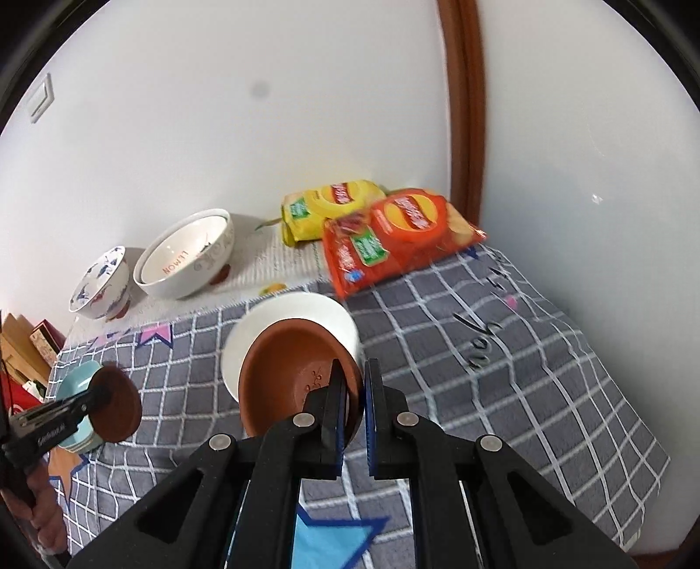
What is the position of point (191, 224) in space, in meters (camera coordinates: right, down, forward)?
(-0.307, -0.139, 0.426)

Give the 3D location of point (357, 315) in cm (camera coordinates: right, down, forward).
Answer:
(0.2, 1.8, 28.7)

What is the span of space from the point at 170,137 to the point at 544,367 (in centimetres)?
62.4

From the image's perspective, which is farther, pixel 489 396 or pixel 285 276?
pixel 285 276

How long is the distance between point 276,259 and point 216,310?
0.121 meters

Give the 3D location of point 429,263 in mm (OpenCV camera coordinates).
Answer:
(95, -44, 334)

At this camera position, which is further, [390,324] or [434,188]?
[434,188]

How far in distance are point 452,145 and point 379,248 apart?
340 millimetres

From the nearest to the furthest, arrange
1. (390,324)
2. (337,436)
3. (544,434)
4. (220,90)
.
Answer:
(337,436)
(544,434)
(390,324)
(220,90)

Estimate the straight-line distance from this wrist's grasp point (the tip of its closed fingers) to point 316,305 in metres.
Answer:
0.130

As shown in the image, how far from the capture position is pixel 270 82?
1.035 feet

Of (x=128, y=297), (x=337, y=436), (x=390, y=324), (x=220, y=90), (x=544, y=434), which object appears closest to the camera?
(x=337, y=436)

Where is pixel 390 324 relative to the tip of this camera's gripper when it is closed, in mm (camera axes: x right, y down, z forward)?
(34, -9, 145)

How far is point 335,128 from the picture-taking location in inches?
15.79

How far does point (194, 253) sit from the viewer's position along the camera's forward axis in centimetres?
42.8

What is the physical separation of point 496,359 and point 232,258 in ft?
1.340

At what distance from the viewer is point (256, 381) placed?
119mm

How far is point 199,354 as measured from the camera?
28.5cm

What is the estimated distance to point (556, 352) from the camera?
0.217m

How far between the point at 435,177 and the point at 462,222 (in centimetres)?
25.4

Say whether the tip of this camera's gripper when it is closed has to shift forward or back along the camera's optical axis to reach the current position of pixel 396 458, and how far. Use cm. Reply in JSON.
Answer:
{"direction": "back", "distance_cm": 6.3}

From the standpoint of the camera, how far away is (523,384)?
0.683ft

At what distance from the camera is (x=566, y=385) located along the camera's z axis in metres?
0.190

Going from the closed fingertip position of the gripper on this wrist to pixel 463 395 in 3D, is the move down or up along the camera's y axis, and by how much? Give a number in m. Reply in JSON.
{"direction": "down", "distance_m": 0.047}

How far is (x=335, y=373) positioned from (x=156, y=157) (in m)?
0.503

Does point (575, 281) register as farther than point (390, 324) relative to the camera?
Yes

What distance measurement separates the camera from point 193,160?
0.367 metres
